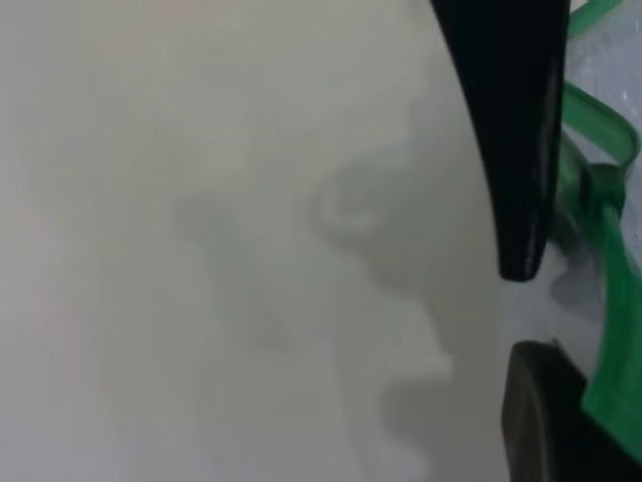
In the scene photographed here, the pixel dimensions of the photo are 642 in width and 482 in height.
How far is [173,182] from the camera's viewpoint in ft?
1.19

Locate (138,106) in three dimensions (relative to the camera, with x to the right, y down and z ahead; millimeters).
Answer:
(-117, -88, 384)

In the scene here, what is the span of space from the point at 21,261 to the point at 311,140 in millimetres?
186

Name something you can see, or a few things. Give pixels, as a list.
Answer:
- green zipper (602, 252)

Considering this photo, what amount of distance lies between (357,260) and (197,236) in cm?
9.3

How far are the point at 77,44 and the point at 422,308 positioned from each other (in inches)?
11.14

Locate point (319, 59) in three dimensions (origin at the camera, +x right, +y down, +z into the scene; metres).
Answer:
(-0.005, -0.113, 0.370)

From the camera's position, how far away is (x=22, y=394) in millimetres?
342

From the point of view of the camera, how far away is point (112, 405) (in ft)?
1.08

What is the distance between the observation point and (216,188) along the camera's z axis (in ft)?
1.17

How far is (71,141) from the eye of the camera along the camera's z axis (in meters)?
0.39

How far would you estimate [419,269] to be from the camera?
31.9 cm

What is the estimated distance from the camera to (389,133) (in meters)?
0.35

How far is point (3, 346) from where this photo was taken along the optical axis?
354 mm

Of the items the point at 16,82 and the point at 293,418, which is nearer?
the point at 293,418

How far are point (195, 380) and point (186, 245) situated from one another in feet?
0.25
